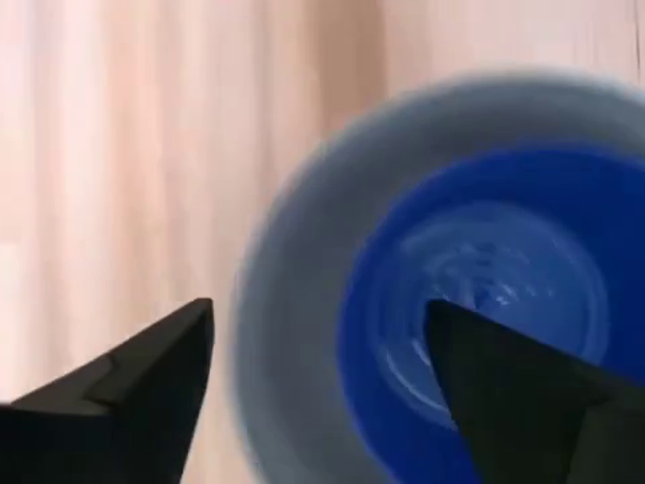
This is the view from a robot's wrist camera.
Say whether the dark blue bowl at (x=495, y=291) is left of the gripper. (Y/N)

N

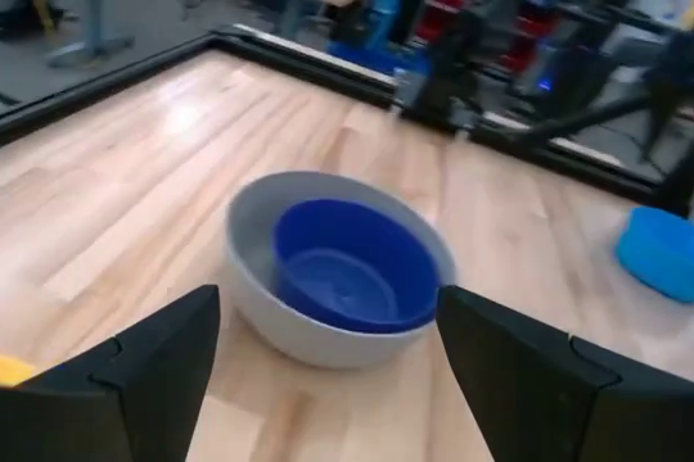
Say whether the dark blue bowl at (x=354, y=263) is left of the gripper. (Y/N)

N

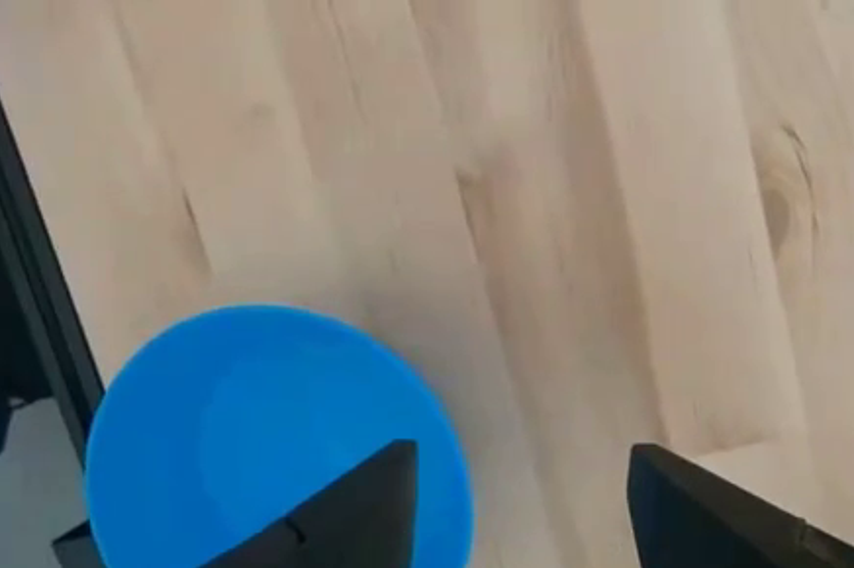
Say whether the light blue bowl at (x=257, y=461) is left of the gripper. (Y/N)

Y

